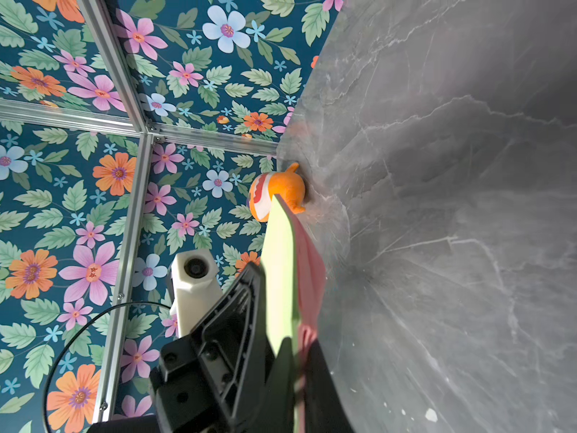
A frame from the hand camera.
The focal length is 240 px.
[request] Is it the case that the orange plush fish at (285,185) lies farther from the camera than the point at (277,90)? Return a boolean.
[reply] false
[request] depth of the point at (172,148)
[reply] about 75.2 cm
[request] Range to the point at (470,121)?
[reply] about 17.8 cm
